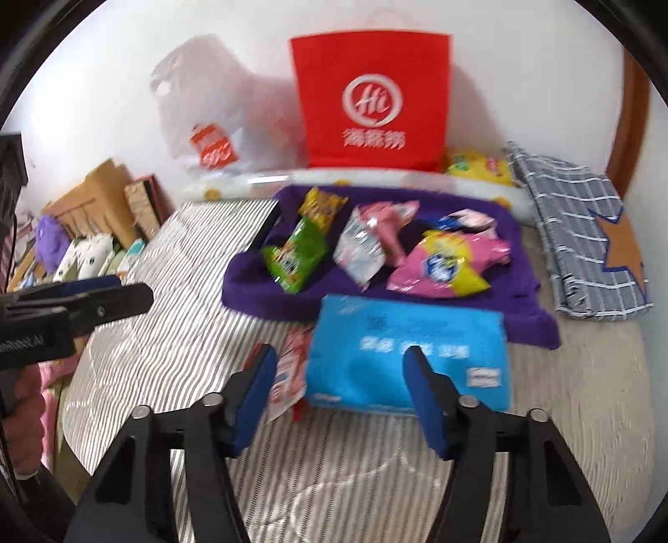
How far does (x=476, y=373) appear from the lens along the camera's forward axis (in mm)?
156

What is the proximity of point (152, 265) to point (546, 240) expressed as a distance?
2.002ft

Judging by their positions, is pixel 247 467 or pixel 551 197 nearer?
pixel 247 467

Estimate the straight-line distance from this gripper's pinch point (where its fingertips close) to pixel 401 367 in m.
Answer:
0.059

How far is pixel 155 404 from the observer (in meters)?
0.208

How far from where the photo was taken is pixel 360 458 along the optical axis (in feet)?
0.576

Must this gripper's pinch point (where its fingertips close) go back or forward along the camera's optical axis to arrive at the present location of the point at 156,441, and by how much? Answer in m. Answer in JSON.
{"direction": "back", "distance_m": 0.076}

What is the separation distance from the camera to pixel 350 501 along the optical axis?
0.152m

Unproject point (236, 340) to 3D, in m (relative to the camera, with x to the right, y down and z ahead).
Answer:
(-0.111, 0.061, 0.257)

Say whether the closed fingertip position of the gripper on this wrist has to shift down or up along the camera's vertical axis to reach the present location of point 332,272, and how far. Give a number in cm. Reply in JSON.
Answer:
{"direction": "up", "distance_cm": 5.0}

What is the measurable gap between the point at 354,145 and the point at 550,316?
1.206 feet

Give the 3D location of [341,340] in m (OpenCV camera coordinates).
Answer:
(0.002, 0.041, 0.184)

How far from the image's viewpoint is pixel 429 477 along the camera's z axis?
0.157m

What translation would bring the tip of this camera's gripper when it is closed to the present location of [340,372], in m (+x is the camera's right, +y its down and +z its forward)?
(0.000, 0.024, 0.040)

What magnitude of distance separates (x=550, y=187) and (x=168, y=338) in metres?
0.616

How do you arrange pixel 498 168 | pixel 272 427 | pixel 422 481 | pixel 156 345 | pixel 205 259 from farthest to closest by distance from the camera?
pixel 498 168 > pixel 205 259 > pixel 156 345 > pixel 272 427 > pixel 422 481

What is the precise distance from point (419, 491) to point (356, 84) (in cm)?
47.8

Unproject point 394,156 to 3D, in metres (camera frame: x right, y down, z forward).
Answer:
(0.088, -0.205, 0.368)

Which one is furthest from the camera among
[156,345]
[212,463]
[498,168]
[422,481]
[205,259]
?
[498,168]

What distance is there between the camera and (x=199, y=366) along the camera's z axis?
0.239 meters

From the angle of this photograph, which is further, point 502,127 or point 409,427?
point 502,127

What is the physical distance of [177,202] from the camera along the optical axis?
686 mm

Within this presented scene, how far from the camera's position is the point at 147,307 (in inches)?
4.69

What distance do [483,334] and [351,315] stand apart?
0.346ft

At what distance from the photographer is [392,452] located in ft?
0.579

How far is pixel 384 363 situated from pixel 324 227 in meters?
0.207
